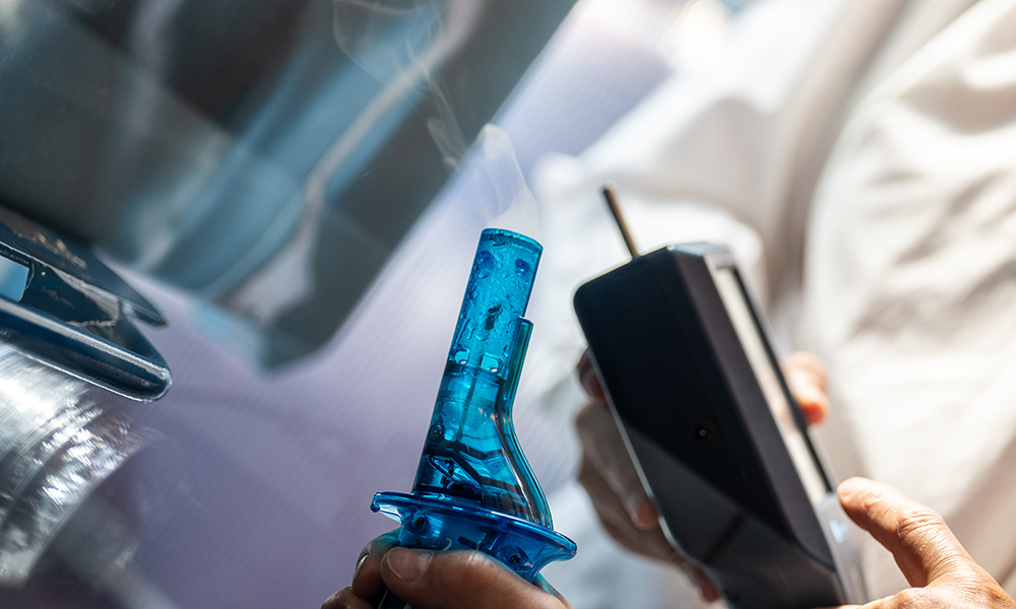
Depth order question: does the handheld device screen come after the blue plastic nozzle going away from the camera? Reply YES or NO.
YES

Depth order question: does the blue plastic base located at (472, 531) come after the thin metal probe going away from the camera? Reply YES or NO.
NO

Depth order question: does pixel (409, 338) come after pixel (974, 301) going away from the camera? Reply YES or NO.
NO

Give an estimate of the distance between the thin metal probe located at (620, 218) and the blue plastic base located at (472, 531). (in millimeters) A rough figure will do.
203

